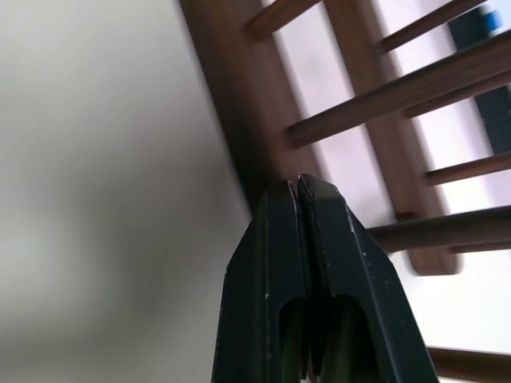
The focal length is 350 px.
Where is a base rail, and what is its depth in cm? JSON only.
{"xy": [220, 62], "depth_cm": 11.3}
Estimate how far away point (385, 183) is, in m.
0.177
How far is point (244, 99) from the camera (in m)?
0.109
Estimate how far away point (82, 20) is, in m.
0.100
